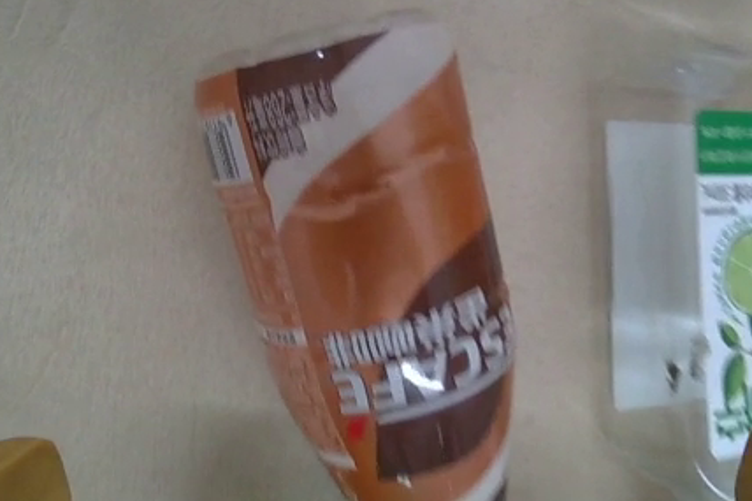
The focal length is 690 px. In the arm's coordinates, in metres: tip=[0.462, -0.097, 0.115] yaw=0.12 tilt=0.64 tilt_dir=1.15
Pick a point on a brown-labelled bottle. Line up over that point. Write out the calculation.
Brown-labelled bottle: pixel (382, 357)
Where the gripper would land: (308, 399)
Gap right in the image: about 0.011 m
Gap up in the image: about 0.010 m
Image right, in the arm's axes = (cos(yaw), sin(yaw)) = (cos(0.12), sin(0.12)) = (0.993, 0.120)
Image up, in the arm's axes = (-sin(yaw), cos(yaw)) = (-0.120, 0.993)
Move = gap right * image right + gap up * image up = 0.011 * (0.993, 0.120) + 0.010 * (-0.120, 0.993) = (0.010, 0.011) m
New position = tip + move = (0.462, -0.097) + (0.010, 0.011) = (0.472, -0.086) m
Distance to move = sqrt(0.010^2 + 0.011^2) = 0.015 m
Lined up before the move (within 0.02 m)? 0.015 < 0.02, so yes
